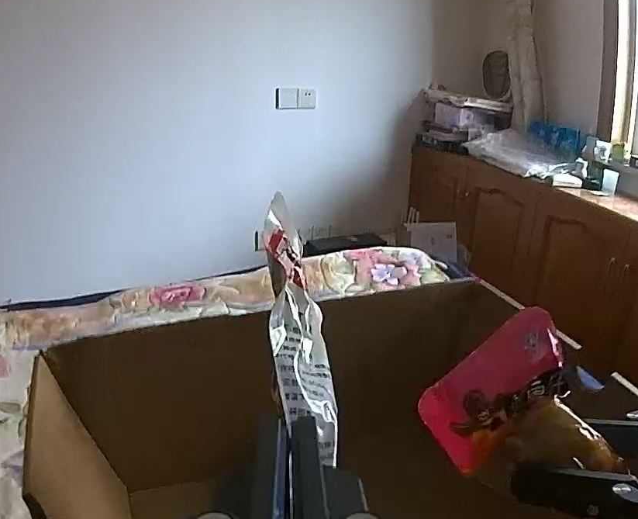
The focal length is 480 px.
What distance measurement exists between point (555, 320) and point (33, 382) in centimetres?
164.8

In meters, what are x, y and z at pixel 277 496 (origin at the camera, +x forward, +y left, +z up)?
(0.085, 0.008, -0.046)

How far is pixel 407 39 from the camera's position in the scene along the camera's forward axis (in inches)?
76.61

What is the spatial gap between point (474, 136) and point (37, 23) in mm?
1734

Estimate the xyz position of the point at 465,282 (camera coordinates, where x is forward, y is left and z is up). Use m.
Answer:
(0.335, -0.107, -0.015)

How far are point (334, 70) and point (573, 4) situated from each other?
1070mm

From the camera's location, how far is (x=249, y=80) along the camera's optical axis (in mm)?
1744

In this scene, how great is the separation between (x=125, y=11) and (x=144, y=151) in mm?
545

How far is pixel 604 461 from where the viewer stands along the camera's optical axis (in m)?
0.159

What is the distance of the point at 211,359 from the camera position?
0.880 feet

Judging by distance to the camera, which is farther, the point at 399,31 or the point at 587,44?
the point at 399,31

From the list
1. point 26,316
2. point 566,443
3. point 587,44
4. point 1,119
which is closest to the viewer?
point 566,443

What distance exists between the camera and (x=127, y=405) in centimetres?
25.4

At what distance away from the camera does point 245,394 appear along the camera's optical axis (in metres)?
0.286

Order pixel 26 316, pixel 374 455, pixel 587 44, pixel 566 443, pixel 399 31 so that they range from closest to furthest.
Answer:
pixel 566 443, pixel 374 455, pixel 26 316, pixel 587 44, pixel 399 31

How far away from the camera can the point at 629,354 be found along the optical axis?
4.042 feet

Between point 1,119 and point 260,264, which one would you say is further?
point 260,264

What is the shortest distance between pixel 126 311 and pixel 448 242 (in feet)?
4.472

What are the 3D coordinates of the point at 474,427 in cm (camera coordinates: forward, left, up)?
(17.4, -6.2, -6.5)

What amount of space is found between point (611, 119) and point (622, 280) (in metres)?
0.715

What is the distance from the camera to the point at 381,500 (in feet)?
0.913

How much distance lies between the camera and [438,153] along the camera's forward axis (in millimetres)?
1989

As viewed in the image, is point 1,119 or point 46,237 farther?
point 46,237
